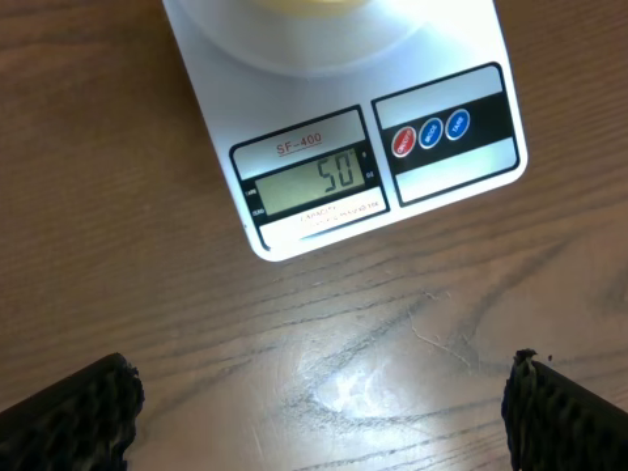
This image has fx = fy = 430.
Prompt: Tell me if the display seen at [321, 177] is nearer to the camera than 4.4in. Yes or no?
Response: no

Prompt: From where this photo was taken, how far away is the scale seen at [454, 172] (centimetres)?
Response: 21.5cm

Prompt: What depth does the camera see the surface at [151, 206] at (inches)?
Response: 8.9in

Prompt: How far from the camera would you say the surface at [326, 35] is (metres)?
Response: 0.187m

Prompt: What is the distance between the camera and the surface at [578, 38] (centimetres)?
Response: 22.8cm

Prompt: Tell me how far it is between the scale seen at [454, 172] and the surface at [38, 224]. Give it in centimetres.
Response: 21.8cm

